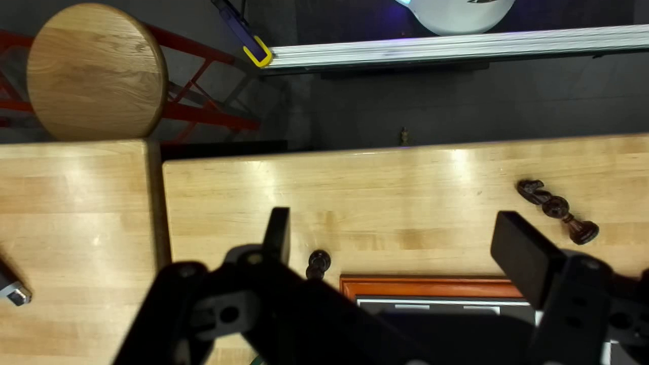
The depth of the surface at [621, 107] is 1.44 m.
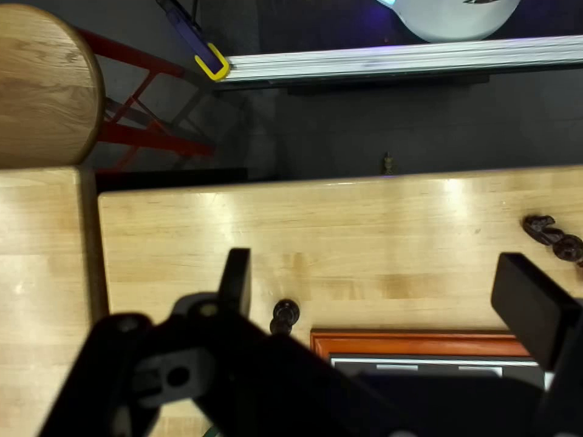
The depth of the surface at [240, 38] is 0.58 m.
